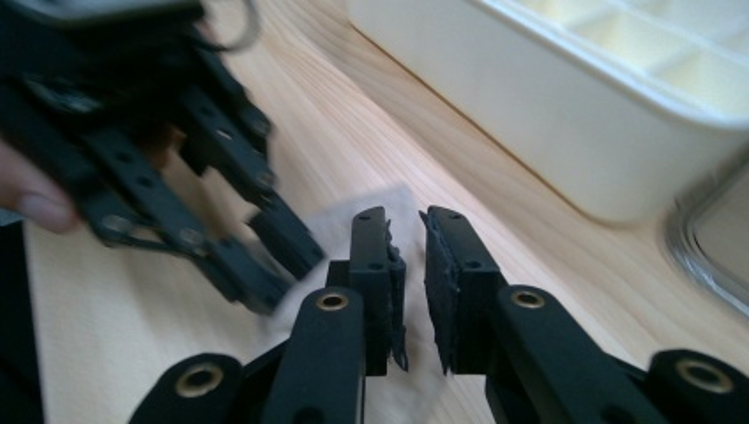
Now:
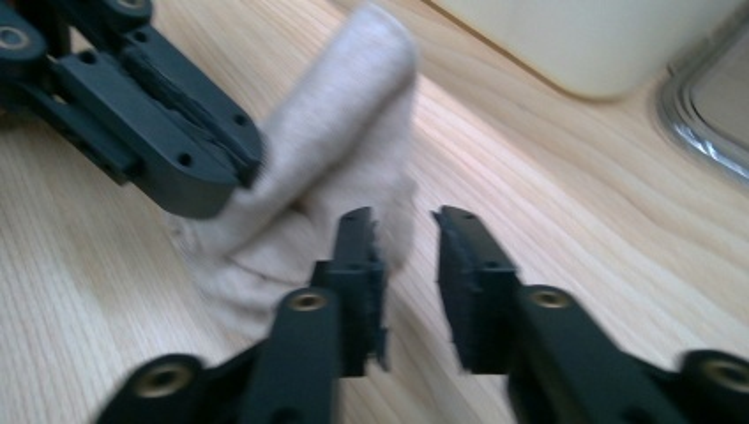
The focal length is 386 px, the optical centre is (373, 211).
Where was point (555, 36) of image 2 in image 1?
[578, 173]
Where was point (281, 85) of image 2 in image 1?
[350, 189]
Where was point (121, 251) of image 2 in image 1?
[221, 322]
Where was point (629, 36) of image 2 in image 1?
[638, 185]
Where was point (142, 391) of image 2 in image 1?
on the gripper
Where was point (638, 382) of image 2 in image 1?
on the gripper
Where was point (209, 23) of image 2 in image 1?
[294, 129]
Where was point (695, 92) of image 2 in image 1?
[697, 226]
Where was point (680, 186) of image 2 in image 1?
[683, 311]
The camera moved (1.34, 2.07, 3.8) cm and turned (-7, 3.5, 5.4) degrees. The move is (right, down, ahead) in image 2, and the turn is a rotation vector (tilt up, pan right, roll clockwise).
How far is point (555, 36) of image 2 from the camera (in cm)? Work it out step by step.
Match in image 1: (578, 173)
Lens distortion: small
With the camera's turn undone = (578, 173) rotated by (7, -3.5, -5.4) degrees = (546, 108)
Parallax in y = 108 - 36 = 72 px
Pixels from centre = 108 - 211 = -103 px
Depth = (focal length * move down - pixels from centre * move ahead) / parallax = (386 * 2.07 - (-103) * 3.8) / 72 = (799.02 - (-391.4)) / 72 = 1190.42 / 72 = 16.5 cm
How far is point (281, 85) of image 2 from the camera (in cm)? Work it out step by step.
Match in image 1: (350, 189)
Lens distortion: small
With the camera's turn undone = (350, 189) rotated by (7, -3.5, -5.4) degrees = (321, 144)
Parallax in y = 144 - 85 = 59 px
Pixels from centre = 144 - 211 = -67 px
Depth = (focal length * move down - pixels from centre * move ahead) / parallax = (386 * 2.07 - (-67) * 3.8) / 59 = (799.02 - (-254.6)) / 59 = 1053.62 / 59 = 17.9 cm
